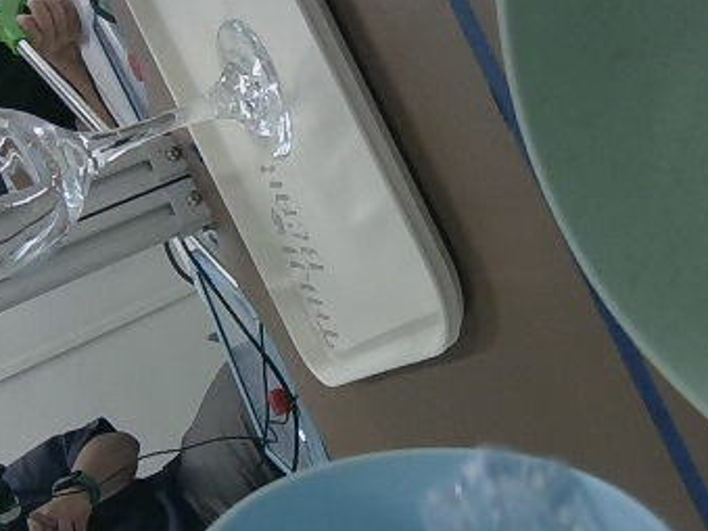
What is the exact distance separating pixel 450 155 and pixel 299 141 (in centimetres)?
13.3

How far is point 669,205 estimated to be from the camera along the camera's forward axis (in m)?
0.190

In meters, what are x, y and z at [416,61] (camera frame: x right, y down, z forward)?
(0.022, -0.070, 0.337)

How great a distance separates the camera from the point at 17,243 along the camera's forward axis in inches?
16.67

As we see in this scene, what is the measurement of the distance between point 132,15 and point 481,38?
402 mm

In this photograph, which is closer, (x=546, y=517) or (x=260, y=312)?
(x=546, y=517)

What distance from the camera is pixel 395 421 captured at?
514 millimetres

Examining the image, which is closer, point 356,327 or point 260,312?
point 356,327

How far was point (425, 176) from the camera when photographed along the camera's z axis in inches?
14.49

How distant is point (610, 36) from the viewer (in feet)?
0.607

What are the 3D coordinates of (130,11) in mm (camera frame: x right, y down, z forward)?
(-145, -165, 643)

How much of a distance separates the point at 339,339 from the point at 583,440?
0.212 meters

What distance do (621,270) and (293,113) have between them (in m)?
0.286

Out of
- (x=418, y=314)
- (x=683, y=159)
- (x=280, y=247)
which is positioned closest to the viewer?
(x=683, y=159)

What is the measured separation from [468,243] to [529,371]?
0.052 meters

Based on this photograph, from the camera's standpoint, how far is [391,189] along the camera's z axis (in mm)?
366

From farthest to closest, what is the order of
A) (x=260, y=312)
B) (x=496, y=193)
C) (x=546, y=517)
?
1. (x=260, y=312)
2. (x=496, y=193)
3. (x=546, y=517)

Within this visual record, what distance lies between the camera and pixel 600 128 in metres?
0.190

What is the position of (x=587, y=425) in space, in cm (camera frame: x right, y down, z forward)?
(8.2, 5.6, 33.7)

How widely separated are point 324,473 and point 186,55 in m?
0.434

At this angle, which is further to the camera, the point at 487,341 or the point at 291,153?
the point at 291,153

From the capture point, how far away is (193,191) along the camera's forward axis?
0.653 m

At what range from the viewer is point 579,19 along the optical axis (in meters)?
0.183
